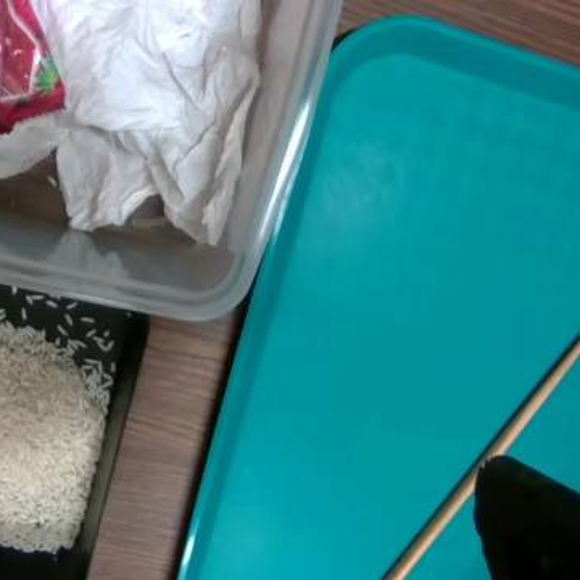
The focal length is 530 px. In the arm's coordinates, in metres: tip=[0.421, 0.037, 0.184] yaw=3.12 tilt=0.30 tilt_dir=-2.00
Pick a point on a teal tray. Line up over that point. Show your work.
Teal tray: at (511, 218)
Where the gripper would land: (183, 292)
Error right in the picture ≈ 0.181 m
Error up in the picture ≈ 0.040 m
Picture right, in the arm's axes = (cos(yaw), sin(yaw)) = (cos(3.12), sin(3.12)) = (-1.000, 0.022)
Picture up, in the arm's axes = (-sin(yaw), cos(yaw)) = (-0.022, -1.000)
Move = error right × picture right + error up × picture up = 0.181 × (-1.000, 0.022) + 0.040 × (-0.022, -1.000) = (-0.182, -0.036) m
Goal = tip + move = (0.421, 0.037) + (-0.182, -0.036) = (0.239, 0.001) m
Distance to move = √((-0.182)² + (-0.036)²) = 0.186 m
Lined up already (within 0.02 m)? 0.186 ≥ 0.02, so no
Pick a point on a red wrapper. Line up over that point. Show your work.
Red wrapper: at (21, 91)
Where the gripper would land: (183, 292)
Error right in the picture ≈ -0.069 m
Error up in the picture ≈ 0.094 m
Picture right, in the arm's axes = (cos(yaw), sin(yaw)) = (cos(3.12), sin(3.12)) = (-1.000, 0.022)
Picture up, in the arm's axes = (-sin(yaw), cos(yaw)) = (-0.022, -1.000)
Move = error right × picture right + error up × picture up = -0.069 × (-1.000, 0.022) + 0.094 × (-0.022, -1.000) = (0.067, -0.096) m
Goal = tip + move = (0.421, 0.037) + (0.067, -0.096) = (0.488, -0.059) m
Distance to move = √(0.067² + (-0.096)²) = 0.117 m
Lined up already (within 0.02 m)? 0.117 ≥ 0.02, so no
